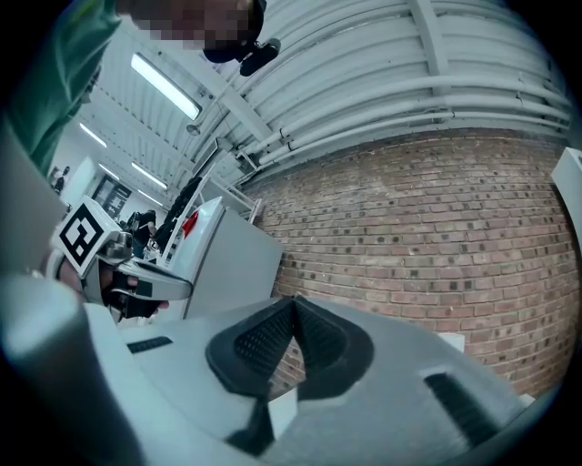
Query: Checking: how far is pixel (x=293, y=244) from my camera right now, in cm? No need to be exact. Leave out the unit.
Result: 103
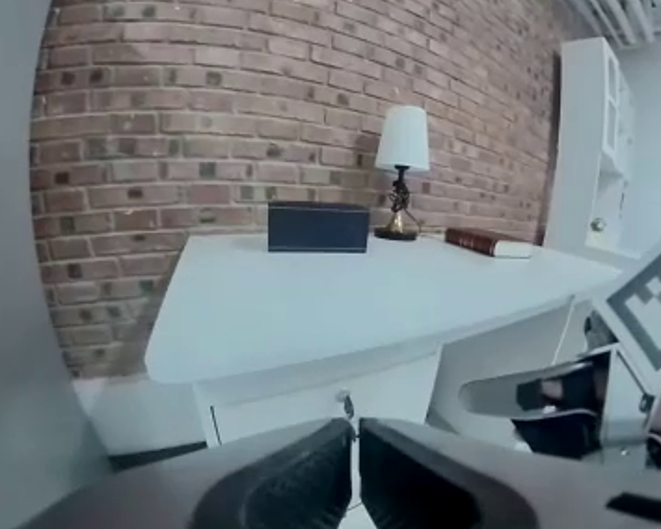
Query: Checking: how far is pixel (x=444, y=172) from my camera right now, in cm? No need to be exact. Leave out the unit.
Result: 101
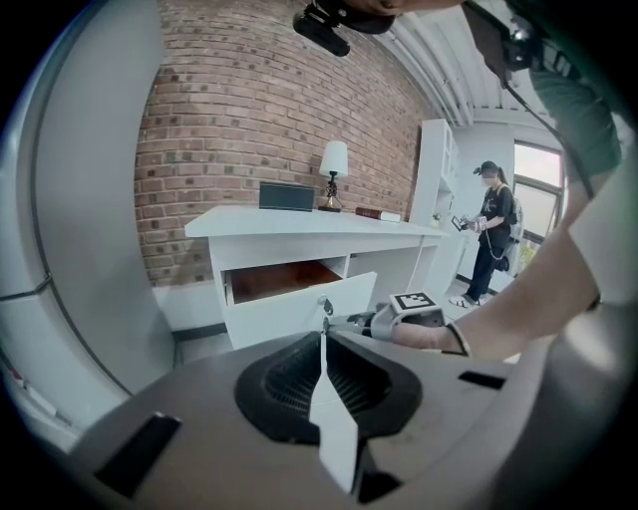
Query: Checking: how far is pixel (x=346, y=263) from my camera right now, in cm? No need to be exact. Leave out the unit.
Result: 40
